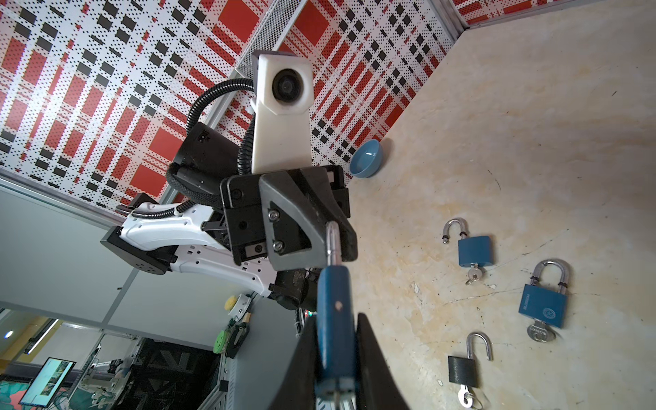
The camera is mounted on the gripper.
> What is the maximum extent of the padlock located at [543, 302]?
I'd put the padlock located at [543, 302] at 0.073m.
